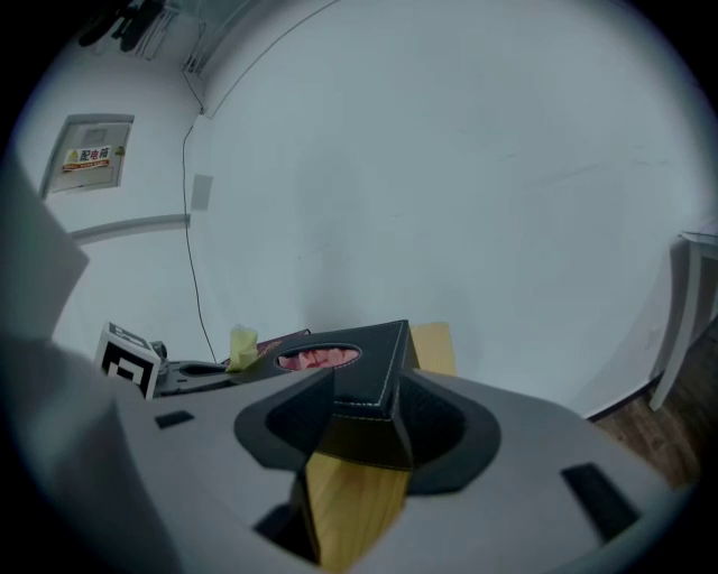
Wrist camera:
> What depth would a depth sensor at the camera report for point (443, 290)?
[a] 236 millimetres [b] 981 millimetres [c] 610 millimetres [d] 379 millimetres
[d]
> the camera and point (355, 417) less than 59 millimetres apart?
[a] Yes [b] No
[b]
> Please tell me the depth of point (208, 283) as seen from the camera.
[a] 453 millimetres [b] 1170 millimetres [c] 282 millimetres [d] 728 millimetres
[d]
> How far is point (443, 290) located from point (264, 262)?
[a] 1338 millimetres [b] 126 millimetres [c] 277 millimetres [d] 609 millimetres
[d]
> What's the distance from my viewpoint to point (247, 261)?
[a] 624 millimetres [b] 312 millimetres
[a]
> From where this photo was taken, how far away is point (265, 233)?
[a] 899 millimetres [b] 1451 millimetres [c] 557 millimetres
[c]
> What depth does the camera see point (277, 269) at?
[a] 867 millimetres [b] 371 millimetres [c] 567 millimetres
[c]
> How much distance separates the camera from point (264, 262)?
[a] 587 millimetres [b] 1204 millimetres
[a]
